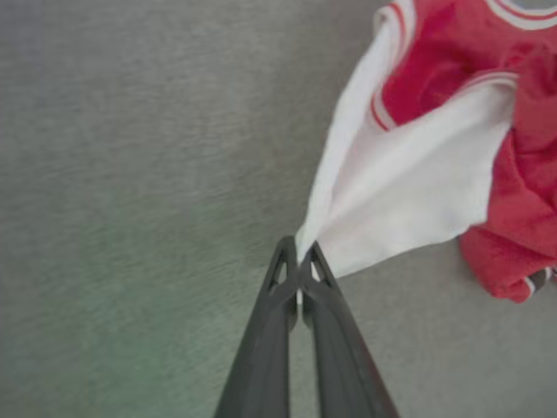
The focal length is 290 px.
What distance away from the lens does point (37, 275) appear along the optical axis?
0.127 m

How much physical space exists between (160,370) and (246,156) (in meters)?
0.110

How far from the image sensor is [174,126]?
0.475ft

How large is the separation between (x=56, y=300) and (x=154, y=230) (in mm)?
48

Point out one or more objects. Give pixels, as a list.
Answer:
- white sleeve [412, 191]

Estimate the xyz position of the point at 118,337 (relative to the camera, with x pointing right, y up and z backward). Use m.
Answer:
(-0.072, -0.057, -0.132)

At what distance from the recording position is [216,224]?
146 mm

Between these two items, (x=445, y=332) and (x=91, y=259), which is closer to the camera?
(x=91, y=259)

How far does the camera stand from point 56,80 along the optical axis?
0.134m

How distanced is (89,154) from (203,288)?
0.082 meters

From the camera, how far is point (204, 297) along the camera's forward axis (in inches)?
5.60

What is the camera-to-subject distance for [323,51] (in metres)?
0.168

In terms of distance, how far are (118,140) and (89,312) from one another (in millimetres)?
79

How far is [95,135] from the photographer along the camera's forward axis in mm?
136

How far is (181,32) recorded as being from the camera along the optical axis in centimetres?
15.0

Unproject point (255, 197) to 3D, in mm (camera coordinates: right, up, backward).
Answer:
(-12, 6, -152)

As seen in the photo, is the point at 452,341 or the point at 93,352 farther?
the point at 452,341
